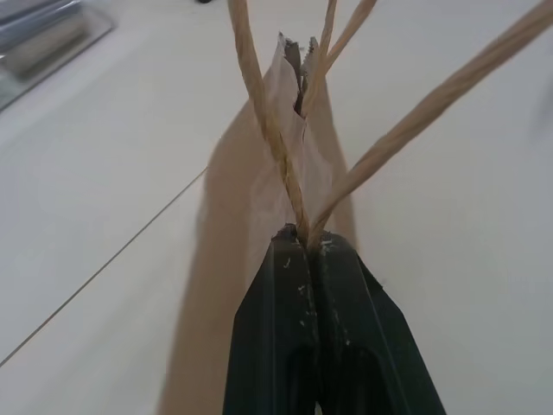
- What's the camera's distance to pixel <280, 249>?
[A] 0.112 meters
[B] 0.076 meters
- [B]
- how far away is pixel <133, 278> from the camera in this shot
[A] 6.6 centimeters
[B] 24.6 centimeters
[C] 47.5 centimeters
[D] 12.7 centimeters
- [B]
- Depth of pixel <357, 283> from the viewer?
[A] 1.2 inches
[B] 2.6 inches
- [B]
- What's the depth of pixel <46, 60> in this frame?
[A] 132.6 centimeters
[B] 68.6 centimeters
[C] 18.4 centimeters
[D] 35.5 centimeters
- [D]
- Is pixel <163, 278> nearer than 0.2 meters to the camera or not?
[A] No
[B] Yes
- [A]
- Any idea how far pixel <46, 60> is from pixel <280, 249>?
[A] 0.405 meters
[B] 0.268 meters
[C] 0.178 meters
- [A]
